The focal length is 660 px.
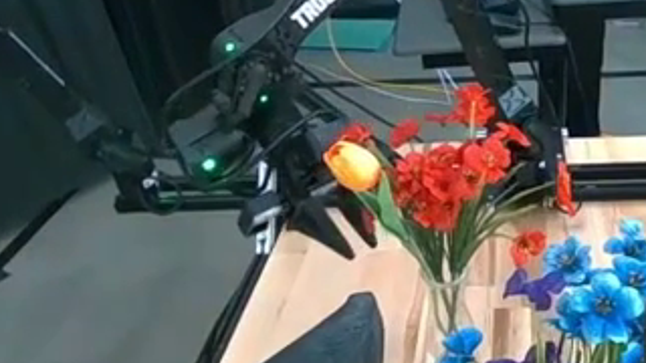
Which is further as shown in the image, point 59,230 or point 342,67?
point 342,67

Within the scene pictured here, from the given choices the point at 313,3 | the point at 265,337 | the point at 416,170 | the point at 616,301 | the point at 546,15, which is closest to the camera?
the point at 616,301

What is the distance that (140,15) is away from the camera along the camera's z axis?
3.026 meters

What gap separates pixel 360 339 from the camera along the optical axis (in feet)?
0.285

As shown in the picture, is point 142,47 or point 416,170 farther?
point 142,47

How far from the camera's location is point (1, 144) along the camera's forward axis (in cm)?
270.7

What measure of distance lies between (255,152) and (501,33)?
41.9 cm

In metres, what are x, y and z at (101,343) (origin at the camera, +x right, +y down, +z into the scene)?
(-0.652, 0.498, 2.149)

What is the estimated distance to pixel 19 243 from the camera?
275.7 cm

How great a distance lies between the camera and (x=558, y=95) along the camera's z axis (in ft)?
4.320

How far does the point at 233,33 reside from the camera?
71.4 cm

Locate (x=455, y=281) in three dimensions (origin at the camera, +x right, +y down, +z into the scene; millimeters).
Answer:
(130, 98, 626)

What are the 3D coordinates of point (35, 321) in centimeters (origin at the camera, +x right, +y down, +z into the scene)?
(-89.9, 45.5, 231.4)

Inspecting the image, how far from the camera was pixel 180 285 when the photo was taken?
2309 millimetres

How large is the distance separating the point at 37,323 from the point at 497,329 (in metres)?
1.939

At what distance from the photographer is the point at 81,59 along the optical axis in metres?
2.851

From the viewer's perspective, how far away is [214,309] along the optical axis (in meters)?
2.160

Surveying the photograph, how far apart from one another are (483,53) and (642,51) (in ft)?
9.378

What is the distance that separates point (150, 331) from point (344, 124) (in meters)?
1.645

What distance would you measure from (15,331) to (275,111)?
1.898 m

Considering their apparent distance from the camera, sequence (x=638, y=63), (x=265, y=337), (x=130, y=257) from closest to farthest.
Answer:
1. (x=265, y=337)
2. (x=130, y=257)
3. (x=638, y=63)

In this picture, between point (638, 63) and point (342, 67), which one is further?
point (342, 67)

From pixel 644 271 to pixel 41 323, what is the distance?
2.266 m
